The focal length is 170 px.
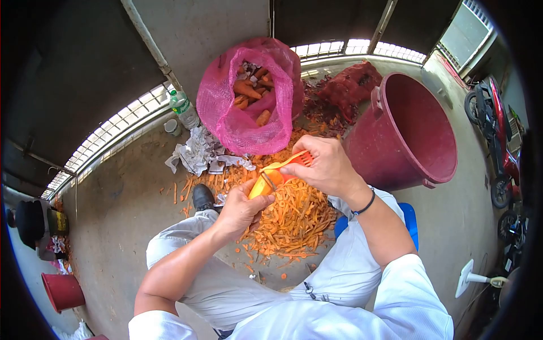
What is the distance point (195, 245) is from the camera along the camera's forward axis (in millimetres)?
274

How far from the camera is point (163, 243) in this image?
12.93 inches

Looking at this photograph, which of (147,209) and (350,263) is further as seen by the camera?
(147,209)

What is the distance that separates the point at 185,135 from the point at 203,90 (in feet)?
1.741

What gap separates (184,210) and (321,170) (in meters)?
0.814

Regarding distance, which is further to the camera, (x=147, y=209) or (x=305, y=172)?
(x=147, y=209)

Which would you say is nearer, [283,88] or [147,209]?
[283,88]

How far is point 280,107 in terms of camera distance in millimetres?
560

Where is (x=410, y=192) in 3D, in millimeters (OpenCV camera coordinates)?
(849, 115, 782)

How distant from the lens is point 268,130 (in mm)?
620

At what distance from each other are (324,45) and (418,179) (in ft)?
3.525

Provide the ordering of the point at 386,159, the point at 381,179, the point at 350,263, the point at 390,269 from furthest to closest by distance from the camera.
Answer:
the point at 381,179
the point at 386,159
the point at 350,263
the point at 390,269

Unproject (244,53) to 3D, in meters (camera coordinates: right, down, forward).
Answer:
(-0.079, -0.377, 0.454)

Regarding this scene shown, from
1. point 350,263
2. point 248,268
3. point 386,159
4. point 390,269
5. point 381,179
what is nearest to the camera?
point 390,269

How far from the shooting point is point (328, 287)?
1.187 feet

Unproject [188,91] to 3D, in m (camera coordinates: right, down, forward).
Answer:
(-0.467, -0.468, 0.848)

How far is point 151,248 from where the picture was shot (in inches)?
12.48

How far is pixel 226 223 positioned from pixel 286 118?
0.423 meters

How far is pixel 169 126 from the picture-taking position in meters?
0.874

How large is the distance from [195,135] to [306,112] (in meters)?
0.648

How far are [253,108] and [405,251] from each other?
26.24 inches

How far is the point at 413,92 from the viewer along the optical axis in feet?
1.525

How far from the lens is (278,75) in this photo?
21.05 inches
